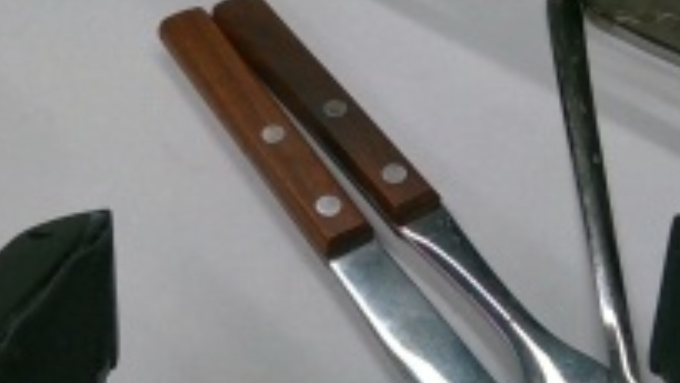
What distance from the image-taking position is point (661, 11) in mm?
198

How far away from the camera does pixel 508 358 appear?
0.148 m

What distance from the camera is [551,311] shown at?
0.155 meters

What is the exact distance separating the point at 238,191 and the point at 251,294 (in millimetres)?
31

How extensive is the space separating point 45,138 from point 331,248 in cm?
9.1

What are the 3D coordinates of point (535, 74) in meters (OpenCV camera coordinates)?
(0.054, -0.032, 0.203)

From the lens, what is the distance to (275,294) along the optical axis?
15.9 centimetres

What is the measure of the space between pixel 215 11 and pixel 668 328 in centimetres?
15.9

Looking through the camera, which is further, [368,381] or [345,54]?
[345,54]

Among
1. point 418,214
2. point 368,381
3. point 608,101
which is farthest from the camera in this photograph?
point 608,101

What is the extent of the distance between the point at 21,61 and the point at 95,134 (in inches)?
1.79

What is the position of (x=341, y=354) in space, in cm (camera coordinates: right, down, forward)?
(0.0, 3.4, 14.9)

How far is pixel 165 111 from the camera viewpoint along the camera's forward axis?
20.0 cm

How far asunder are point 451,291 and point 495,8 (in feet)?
0.339

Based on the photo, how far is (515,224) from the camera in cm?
17.0

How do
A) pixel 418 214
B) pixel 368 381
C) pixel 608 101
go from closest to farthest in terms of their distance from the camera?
pixel 368 381 < pixel 418 214 < pixel 608 101

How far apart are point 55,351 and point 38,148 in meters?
0.134

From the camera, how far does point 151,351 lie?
0.152 meters

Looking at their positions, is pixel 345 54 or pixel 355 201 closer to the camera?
pixel 355 201

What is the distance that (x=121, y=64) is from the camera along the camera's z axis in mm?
215

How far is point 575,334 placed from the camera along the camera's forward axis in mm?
151

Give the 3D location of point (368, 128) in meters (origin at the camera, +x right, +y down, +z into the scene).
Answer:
(0.007, -0.016, 0.179)

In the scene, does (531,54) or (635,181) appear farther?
(531,54)
